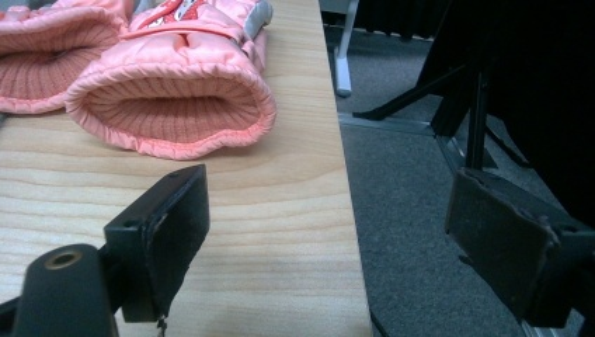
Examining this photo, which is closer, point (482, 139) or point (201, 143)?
point (201, 143)

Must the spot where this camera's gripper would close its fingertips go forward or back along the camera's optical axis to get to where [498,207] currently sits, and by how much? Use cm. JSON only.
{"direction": "back", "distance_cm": 4.1}

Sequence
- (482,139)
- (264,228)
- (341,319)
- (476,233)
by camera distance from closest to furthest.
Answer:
(476,233) < (341,319) < (264,228) < (482,139)

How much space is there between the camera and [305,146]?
18.9 centimetres

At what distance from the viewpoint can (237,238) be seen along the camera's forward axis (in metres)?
0.138

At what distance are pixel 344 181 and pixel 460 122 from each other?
4.120ft

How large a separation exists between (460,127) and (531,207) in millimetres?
1461

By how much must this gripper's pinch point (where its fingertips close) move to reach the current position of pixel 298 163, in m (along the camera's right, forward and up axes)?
(-0.008, 0.066, 0.009)

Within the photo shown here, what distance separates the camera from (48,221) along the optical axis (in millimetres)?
133

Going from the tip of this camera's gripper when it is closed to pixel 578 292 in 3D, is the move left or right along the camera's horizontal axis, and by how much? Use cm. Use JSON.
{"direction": "right", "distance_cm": 4.6}

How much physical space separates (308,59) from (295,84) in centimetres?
5.0

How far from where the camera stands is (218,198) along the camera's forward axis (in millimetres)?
153

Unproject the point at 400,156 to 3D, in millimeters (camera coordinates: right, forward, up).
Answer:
(393, 1155, 44)

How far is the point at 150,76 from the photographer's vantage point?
5.20 inches

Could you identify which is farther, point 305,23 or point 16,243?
point 305,23

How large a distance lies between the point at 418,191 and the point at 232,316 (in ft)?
3.358

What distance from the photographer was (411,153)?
46.36 inches

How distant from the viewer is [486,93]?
3.260 feet

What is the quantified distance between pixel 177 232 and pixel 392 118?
134.7 cm

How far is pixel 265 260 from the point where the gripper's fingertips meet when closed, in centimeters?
4.5

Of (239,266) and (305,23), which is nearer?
(239,266)

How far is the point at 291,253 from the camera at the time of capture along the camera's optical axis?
5.36 inches

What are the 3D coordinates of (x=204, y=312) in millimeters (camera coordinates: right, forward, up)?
(-35, 114, -54)

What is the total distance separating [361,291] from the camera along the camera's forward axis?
128 millimetres

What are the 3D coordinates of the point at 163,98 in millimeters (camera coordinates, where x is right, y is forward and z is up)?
(-68, 155, 35)

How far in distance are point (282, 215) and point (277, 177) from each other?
0.085ft

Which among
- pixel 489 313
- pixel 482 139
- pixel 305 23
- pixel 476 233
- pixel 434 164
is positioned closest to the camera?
pixel 476 233
